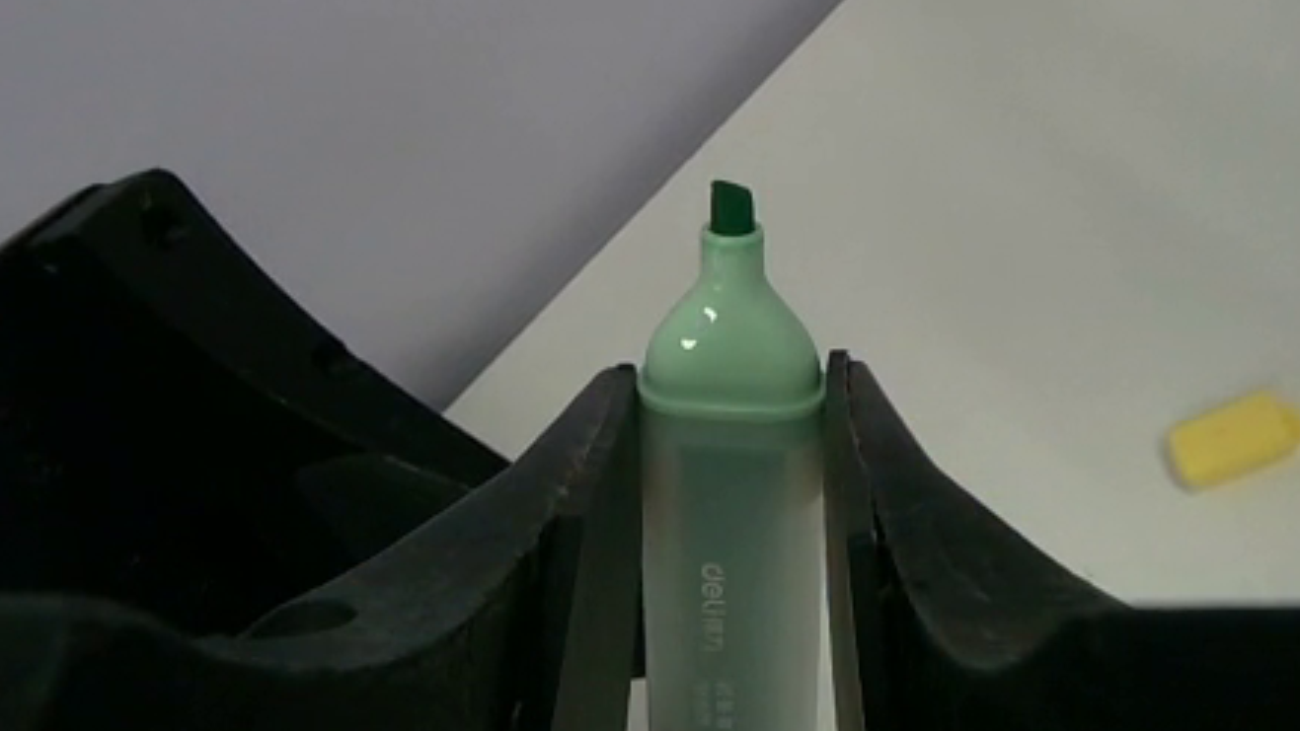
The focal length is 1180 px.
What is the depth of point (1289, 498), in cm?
39.3
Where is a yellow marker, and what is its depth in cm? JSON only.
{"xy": [1257, 430], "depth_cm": 39.5}
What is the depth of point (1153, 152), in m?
0.48
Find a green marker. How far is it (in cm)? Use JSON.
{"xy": [729, 377], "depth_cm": 13.5}
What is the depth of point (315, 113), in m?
0.56
